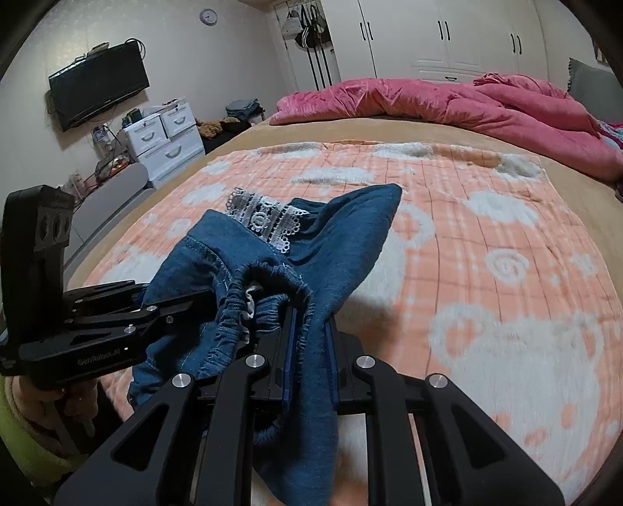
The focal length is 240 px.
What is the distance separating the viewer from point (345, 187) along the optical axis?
418 mm

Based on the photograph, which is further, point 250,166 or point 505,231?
point 250,166

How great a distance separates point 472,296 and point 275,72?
11.340ft

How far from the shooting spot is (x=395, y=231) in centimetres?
30.5

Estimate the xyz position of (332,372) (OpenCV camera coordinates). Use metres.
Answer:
(0.008, 0.041, 0.077)

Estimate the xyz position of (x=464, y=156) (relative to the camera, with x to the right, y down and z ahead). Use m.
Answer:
(0.337, -0.217, 0.406)

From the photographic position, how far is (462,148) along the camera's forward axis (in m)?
0.407

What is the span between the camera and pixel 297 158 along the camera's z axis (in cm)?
57.5

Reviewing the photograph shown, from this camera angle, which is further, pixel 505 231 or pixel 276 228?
pixel 505 231

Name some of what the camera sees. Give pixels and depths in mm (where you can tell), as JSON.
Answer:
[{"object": "crumpled pink duvet", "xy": [428, 101], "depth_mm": 644}, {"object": "white lace hem", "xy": [269, 222]}, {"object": "peach bear blanket", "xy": [506, 233], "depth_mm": 250}, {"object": "elastic waistband", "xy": [269, 272], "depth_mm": 131}, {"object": "wall TV", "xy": [97, 83]}]

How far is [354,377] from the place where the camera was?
2.91 inches

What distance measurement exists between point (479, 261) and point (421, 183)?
0.194 m

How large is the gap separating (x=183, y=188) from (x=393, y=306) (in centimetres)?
66.2

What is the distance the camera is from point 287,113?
96.1cm

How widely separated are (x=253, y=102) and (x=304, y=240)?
2440mm

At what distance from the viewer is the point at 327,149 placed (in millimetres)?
576

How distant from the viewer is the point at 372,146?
530mm

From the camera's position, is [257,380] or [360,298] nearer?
[257,380]
